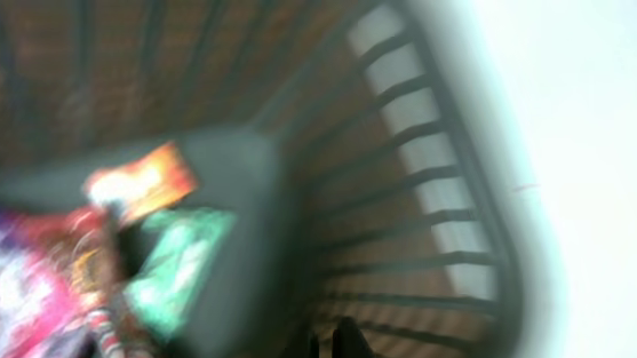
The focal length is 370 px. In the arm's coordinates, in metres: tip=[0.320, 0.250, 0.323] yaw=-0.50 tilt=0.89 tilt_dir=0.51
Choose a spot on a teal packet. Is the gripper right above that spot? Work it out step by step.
Teal packet: at (165, 287)
Spot straight below the gripper: (144, 312)
Offset right in the picture ≈ 0.016 m
Offset up in the picture ≈ 0.023 m
Picture right, in the arm's axes = (cos(yaw), sin(yaw)) = (cos(-0.50), sin(-0.50)) = (0.878, -0.479)
Picture up, in the arm's axes = (-sin(yaw), cos(yaw)) = (0.479, 0.878)
Move = offset right × picture right + offset up × picture up = 0.016 × (0.878, -0.479) + 0.023 × (0.479, 0.878) = (0.025, 0.013) m
Target = tip + move = (0.320, 0.250) + (0.025, 0.013) = (0.345, 0.263) m
Length of the move = √(0.025² + 0.013²) = 0.028 m
Lined up (within 0.02 m)? 0.028 ≥ 0.02, so no
